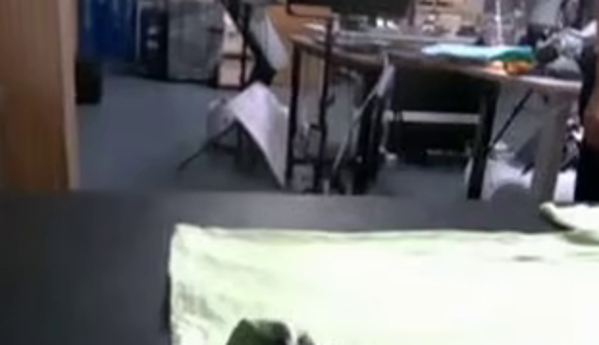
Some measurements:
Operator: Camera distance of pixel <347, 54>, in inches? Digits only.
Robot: 95.8
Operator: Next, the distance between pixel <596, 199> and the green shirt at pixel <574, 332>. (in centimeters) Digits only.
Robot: 92.7
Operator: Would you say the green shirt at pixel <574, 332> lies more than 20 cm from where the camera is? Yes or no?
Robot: yes
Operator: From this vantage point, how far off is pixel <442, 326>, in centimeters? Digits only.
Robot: 38.1
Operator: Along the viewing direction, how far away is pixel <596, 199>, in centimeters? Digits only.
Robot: 122.4
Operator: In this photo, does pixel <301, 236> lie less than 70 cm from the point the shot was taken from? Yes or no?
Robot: yes
